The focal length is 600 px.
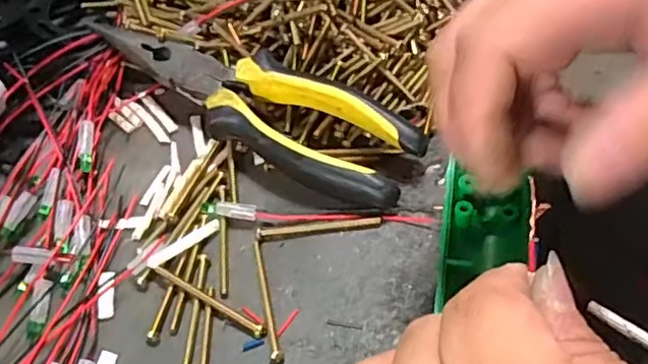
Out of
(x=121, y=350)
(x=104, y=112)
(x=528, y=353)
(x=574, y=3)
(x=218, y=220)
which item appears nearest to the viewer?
(x=528, y=353)

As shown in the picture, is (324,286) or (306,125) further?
(306,125)

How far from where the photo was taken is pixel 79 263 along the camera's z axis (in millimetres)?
270

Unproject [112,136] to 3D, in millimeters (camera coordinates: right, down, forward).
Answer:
(-110, -23, 320)

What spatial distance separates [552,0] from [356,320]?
0.14 metres

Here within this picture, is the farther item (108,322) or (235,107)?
(235,107)

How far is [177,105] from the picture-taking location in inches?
12.91

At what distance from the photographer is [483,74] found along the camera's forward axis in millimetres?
163

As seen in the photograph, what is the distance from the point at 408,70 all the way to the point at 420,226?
0.09 m

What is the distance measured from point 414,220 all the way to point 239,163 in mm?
94

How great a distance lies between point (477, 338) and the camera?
5.26 inches

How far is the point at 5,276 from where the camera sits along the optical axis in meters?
0.28

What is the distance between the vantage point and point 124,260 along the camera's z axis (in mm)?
278

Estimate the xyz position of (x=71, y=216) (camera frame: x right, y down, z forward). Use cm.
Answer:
(-11.6, 1.6, 28.2)

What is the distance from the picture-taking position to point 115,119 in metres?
0.32

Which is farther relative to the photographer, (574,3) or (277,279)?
(277,279)

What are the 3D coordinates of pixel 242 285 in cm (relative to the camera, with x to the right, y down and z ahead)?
(-3.6, 4.6, 26.5)

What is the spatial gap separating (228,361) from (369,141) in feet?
0.40

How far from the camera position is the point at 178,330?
253 mm

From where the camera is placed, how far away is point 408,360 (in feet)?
0.48

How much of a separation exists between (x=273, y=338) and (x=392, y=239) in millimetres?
67

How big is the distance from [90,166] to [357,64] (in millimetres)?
140

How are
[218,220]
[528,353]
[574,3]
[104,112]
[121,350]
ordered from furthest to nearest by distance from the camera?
[104,112], [218,220], [121,350], [574,3], [528,353]
